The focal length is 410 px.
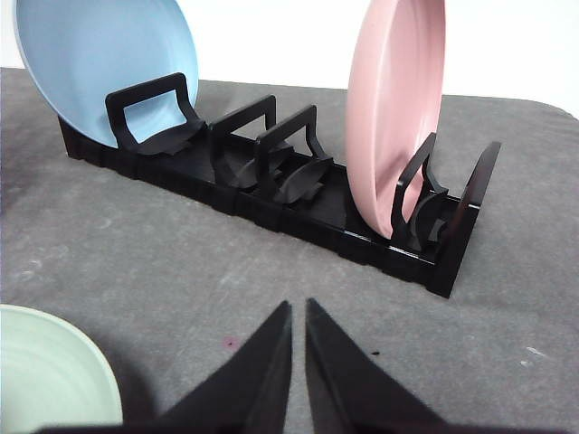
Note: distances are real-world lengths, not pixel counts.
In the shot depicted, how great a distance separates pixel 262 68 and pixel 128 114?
12.35 inches

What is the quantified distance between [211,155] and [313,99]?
330mm

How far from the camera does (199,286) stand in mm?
290

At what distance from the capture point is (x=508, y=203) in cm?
41.4

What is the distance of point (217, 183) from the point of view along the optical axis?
0.36 meters

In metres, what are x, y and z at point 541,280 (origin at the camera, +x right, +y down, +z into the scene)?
(0.189, 0.050, 0.318)

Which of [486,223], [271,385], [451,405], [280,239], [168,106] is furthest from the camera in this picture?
[168,106]

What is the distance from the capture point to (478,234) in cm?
36.5

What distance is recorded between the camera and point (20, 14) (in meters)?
0.33

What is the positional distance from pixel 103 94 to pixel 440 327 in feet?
1.25

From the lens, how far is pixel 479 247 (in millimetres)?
349

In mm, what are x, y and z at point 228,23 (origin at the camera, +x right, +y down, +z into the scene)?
(-108, -302, 644)

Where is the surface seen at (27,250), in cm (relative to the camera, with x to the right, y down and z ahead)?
(-20.3, 2.6, 30.9)

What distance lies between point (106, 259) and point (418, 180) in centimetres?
27.4

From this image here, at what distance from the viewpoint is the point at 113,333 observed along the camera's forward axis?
25.2 centimetres

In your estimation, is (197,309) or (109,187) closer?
(197,309)

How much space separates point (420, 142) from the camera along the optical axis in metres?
0.40

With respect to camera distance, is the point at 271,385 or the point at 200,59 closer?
the point at 271,385

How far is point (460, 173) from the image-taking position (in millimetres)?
464

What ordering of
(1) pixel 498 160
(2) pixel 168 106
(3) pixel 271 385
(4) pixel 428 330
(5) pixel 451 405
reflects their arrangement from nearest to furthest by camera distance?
(3) pixel 271 385 → (5) pixel 451 405 → (4) pixel 428 330 → (2) pixel 168 106 → (1) pixel 498 160

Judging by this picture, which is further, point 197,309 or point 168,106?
point 168,106

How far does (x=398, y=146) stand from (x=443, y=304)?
0.15 meters

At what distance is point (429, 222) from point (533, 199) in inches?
6.02
